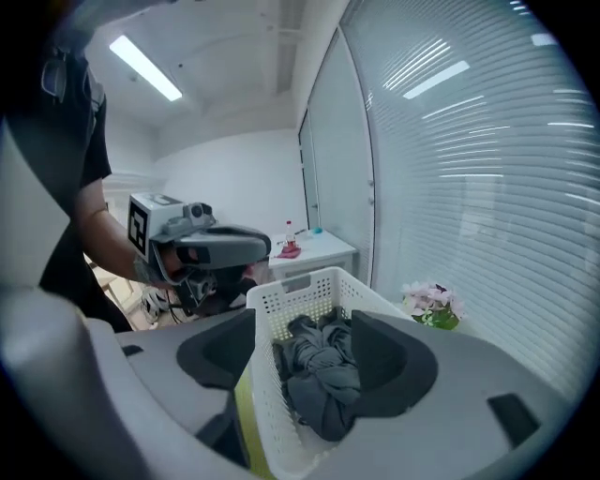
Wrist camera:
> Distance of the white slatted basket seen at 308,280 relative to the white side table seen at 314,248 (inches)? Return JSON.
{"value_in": 27}
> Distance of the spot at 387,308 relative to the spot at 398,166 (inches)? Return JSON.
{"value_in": 22}
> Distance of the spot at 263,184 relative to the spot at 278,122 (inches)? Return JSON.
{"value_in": 48}
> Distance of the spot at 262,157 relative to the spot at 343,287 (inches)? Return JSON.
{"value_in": 104}
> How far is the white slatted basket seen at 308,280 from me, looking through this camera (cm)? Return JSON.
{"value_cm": 37}
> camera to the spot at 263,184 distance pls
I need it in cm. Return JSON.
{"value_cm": 243}
